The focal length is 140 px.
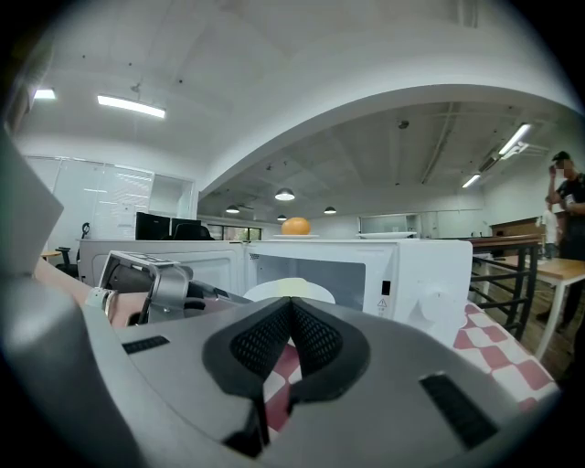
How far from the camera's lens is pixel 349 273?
0.45 metres

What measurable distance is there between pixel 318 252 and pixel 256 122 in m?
2.25

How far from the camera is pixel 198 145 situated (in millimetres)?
2561

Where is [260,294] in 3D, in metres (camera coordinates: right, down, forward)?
(-0.053, 0.099, 0.209)

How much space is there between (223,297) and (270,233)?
21.534 feet

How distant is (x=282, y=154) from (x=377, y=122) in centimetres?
237.8

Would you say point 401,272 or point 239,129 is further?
point 239,129

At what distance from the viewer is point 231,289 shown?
0.32m

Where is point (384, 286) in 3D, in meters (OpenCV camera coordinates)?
(0.135, 0.079, 0.176)

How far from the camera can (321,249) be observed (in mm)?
239

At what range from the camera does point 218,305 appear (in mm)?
130

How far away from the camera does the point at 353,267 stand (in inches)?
17.40

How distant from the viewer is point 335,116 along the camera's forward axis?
3.348 feet

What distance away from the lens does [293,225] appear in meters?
0.43

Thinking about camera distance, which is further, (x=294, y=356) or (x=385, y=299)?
(x=294, y=356)

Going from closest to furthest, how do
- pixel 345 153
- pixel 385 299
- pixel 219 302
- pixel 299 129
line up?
pixel 219 302 → pixel 385 299 → pixel 299 129 → pixel 345 153

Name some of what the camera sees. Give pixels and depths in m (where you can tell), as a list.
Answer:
- microwave [392,273]: 0.168 m
- plate [317,292]

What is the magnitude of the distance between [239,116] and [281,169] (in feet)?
7.03
